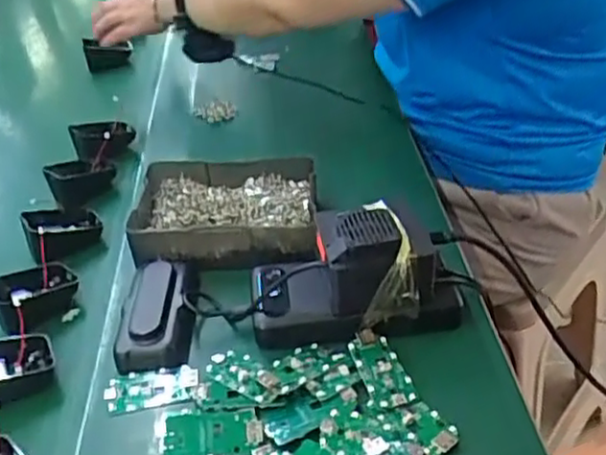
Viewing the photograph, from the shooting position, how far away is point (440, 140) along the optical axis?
0.81m

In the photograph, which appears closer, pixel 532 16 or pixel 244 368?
pixel 244 368

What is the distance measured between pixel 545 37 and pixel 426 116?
0.509 feet

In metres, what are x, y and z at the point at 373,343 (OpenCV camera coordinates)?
(0.050, 0.083, 0.486)

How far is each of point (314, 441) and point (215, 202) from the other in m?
0.27

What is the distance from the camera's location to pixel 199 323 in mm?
530

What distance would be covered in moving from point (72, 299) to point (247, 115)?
355 mm

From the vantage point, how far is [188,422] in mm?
442

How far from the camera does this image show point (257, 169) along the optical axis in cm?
64.9

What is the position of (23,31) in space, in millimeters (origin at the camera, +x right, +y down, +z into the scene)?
(-540, -379, 1311)

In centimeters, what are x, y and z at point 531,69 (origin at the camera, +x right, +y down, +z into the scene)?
(25.9, -17.8, 76.8)

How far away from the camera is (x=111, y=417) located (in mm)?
462

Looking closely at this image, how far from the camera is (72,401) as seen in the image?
1.666ft

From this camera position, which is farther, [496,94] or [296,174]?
[496,94]

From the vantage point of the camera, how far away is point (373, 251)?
0.47m

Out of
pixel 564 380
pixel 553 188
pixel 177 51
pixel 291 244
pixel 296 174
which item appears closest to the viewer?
pixel 291 244

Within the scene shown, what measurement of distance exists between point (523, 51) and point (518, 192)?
0.532ft

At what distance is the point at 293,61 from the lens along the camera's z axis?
2.676ft

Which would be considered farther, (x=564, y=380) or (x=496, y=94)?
(x=564, y=380)

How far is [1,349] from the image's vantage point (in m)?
0.51

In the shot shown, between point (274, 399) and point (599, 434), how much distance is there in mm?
216

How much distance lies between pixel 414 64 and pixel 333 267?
36.9 cm

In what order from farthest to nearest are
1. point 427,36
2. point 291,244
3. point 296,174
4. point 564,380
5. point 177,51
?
point 564,380, point 177,51, point 427,36, point 296,174, point 291,244
